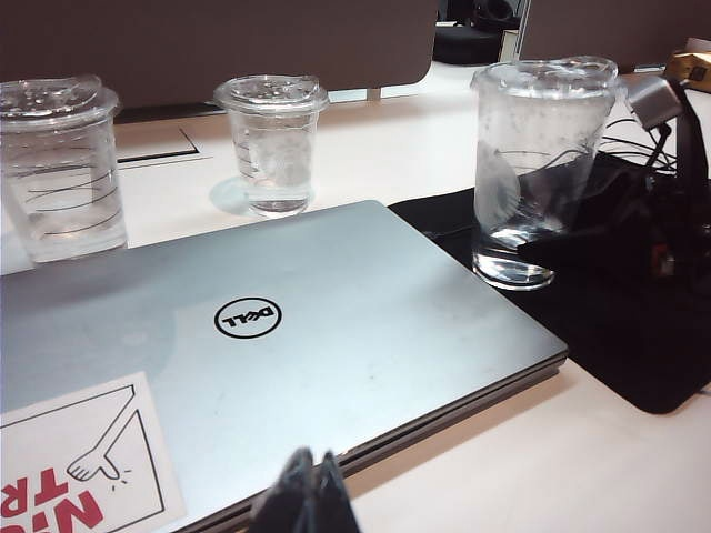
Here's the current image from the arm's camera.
The laptop at (257,355) lies to the gripper's left.
The remaining forward travel before the fingers are even with the laptop at (257,355) is 16.4 cm.
